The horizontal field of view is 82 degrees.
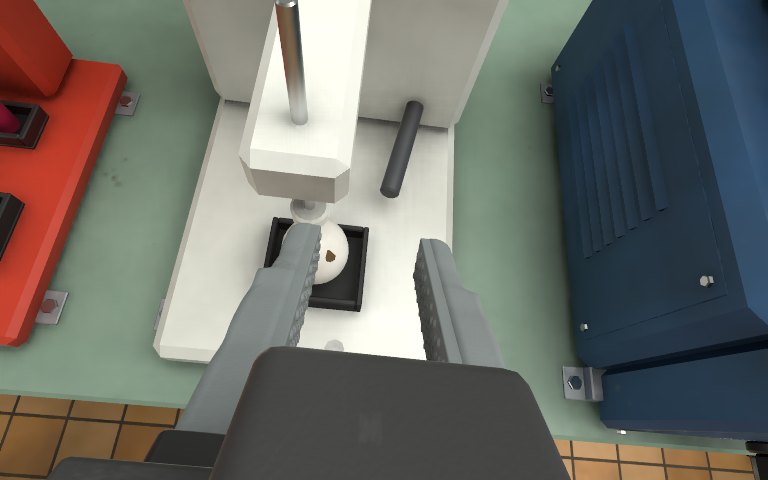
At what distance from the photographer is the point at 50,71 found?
0.345 meters

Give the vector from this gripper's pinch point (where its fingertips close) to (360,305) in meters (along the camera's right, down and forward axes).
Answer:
(-0.010, 0.039, 0.124)

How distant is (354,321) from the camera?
305 millimetres

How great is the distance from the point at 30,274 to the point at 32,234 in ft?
0.099

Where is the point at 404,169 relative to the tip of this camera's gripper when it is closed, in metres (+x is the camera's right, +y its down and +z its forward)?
(0.021, -0.055, 0.147)

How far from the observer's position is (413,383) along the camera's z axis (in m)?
0.046

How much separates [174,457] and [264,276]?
0.061 m

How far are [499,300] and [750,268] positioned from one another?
0.174m

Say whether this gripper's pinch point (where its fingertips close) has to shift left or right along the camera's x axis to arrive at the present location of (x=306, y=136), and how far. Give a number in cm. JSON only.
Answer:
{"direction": "left", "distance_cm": 2.2}

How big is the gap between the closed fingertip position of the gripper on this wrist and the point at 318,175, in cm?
3.4

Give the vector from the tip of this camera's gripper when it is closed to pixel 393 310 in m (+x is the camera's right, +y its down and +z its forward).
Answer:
(0.013, 0.045, 0.142)

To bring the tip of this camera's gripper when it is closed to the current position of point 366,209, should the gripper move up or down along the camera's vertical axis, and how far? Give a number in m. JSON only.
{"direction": "up", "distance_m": 0.028}

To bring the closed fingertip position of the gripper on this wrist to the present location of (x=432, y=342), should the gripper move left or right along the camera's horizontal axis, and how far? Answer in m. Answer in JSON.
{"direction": "right", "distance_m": 0.019}

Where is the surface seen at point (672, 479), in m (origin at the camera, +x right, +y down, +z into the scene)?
(0.736, 0.611, 1.128)

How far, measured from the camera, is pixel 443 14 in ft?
0.872

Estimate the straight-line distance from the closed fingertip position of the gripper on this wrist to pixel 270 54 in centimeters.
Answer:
8.5

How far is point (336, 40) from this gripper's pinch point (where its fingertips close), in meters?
0.085

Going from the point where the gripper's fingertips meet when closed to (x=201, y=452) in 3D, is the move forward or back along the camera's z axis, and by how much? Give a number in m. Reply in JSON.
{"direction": "back", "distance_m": 0.100}

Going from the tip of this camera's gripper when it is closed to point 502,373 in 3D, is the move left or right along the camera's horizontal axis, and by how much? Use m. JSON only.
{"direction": "right", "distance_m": 0.019}

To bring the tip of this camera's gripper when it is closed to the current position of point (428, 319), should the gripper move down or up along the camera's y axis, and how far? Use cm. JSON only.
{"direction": "down", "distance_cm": 1.9}
